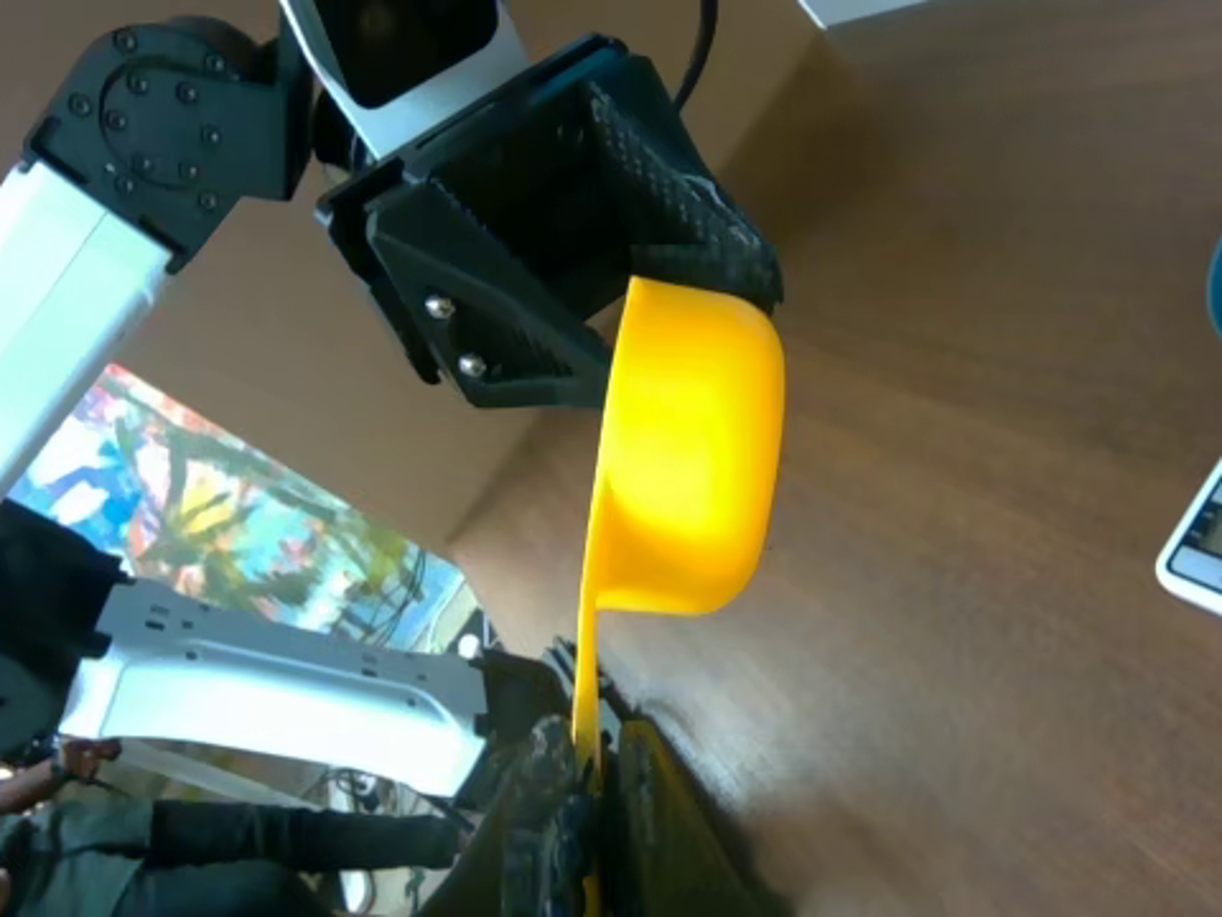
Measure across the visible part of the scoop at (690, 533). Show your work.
Physical span ≈ 2.8 cm
Endpoints: (591, 520), (763, 544)
Span in the image = sqrt((763 - 591)^2 + (544 - 520)^2) = 174 px
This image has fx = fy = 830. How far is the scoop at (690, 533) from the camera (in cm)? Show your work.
Depth = focal length * physical span / span in the image = 830 * 2.8 / 174 = 13.4 cm
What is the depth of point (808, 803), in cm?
47.7
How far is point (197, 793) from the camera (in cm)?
224.5
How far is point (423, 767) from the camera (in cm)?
44.2
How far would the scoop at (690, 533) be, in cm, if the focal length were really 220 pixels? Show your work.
Depth = focal length * physical span / span in the image = 220 * 2.8 / 174 = 3.5 cm
